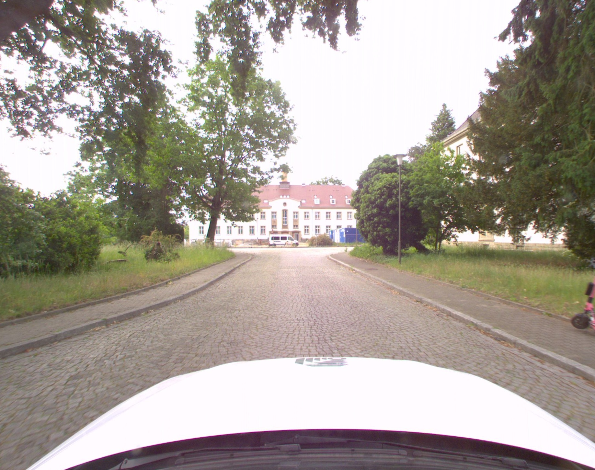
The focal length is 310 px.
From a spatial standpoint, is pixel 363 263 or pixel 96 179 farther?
pixel 96 179

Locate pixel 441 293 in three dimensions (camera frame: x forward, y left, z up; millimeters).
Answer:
(8417, -4009, -1603)

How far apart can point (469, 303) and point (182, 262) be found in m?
12.6

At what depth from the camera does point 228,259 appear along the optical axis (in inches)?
890

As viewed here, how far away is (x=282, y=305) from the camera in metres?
7.34

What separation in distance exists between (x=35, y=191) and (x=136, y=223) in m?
18.3

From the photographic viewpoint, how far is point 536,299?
6.54 metres

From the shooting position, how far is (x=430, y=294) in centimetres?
844

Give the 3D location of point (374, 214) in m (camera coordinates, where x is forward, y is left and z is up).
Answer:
(18.06, -4.52, 1.16)

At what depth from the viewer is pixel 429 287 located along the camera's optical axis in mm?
9423

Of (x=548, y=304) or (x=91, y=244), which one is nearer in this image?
(x=548, y=304)

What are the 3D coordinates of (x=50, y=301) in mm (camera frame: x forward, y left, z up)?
(7322, 5451, -1468)

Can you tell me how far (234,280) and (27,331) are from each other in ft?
24.2

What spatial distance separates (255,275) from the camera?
1408 cm

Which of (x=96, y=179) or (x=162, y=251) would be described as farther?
(x=96, y=179)

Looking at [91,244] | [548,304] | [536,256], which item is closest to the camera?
[548,304]

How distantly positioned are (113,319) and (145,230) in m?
26.5

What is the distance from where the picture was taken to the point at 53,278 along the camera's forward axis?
37.4 feet

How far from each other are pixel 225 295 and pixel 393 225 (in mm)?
11767

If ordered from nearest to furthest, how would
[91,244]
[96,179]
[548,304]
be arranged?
1. [548,304]
2. [91,244]
3. [96,179]

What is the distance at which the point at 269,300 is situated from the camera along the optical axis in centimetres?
783

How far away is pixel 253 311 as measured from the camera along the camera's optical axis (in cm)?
689

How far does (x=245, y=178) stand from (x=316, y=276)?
2039 cm
